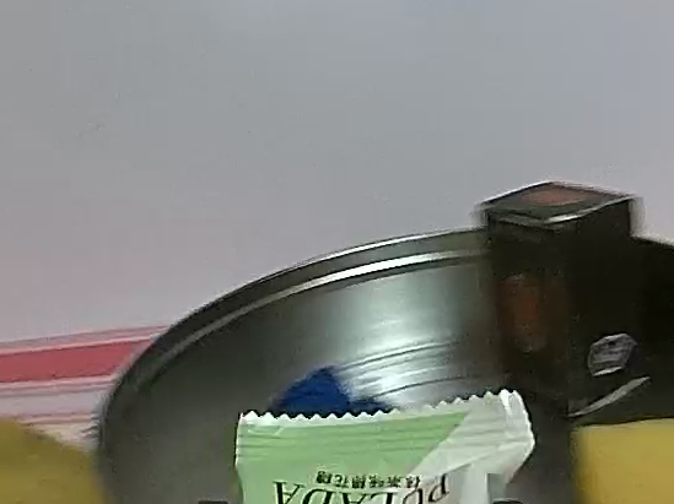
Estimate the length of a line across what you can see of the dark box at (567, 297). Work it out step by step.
True size ≈ 6.6 cm
Endpoints: (495, 302), (639, 293)
Size in pixels = √((639 − 495)² + (302 − 293)²) = 144 px
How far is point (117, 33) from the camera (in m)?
0.457
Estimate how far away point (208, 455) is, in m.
0.324
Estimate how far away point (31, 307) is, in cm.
54.8
